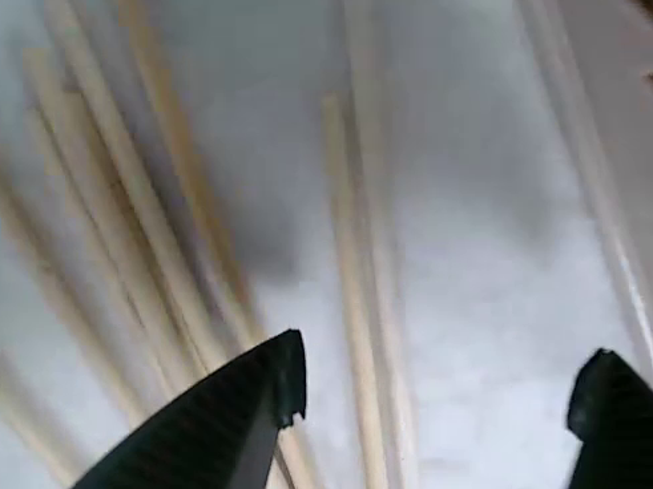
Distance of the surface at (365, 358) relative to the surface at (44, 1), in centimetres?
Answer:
approx. 10.5 centimetres
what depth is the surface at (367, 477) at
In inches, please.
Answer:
approx. 6.0 inches
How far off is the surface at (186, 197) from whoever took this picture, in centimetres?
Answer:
approx. 13.5 centimetres
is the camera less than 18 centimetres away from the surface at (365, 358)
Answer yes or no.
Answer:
yes
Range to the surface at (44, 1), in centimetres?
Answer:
approx. 12.6 centimetres
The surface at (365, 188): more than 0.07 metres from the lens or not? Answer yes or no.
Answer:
yes
